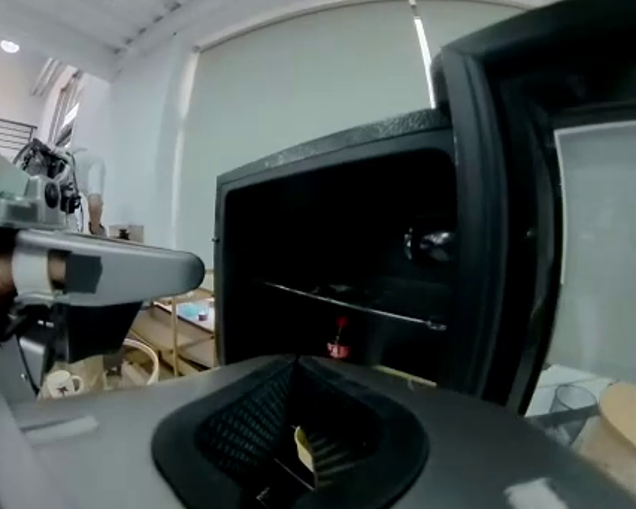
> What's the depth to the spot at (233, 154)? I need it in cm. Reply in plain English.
The spot at (233, 154) sits about 134.2 centimetres away.
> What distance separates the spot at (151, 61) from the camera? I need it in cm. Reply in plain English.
About 131.5 centimetres from the camera.
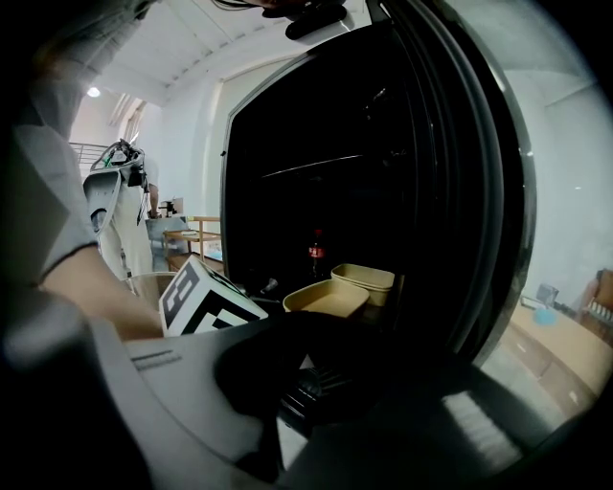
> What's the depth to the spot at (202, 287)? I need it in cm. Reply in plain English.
The spot at (202, 287) sits about 9.5 centimetres away.
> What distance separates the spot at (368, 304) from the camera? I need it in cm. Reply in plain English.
About 31.5 centimetres from the camera.
